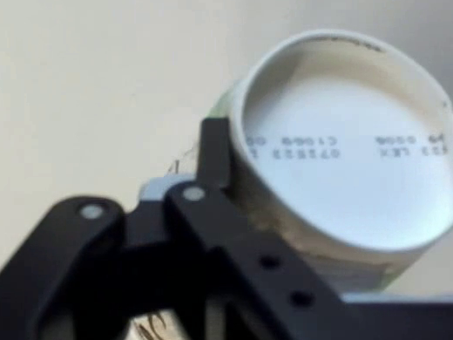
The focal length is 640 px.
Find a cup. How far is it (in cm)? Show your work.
Location: (353, 180)
Edge pixels: (258, 60), (431, 245)
Apparent span = √((431 - 258)² + (245 - 60)²) = 253 px
Actual span ≈ 5.9 cm
Depth = focal length · actual span / apparent span = 640 · 5.9 / 253 = 14.9 cm
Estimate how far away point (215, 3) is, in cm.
27.7
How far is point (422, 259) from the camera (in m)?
0.27
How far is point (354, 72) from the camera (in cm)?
16.6
